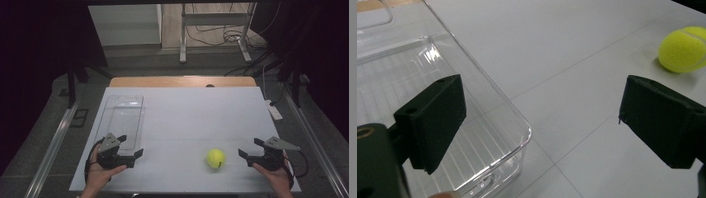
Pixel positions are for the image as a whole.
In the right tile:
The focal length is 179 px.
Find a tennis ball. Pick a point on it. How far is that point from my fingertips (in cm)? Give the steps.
Where the fingertips would meet: at (539, 91), depth ≈ 10.8 cm
Tennis ball: at (684, 48), depth ≈ 24.9 cm
Ahead = object depth - fingertip depth = 24.9 - 10.8 = 14.1 cm
Right of the fingertips ≈ 21.0 cm
Down from the fingertips ≈ -6.6 cm
Distance = √(ahead² + right² + down²) = √(14.1² + 21.0² + (-6.6)²) = 26.1 cm
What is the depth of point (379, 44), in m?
0.258
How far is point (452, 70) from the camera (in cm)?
23.9
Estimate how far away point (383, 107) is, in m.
0.196
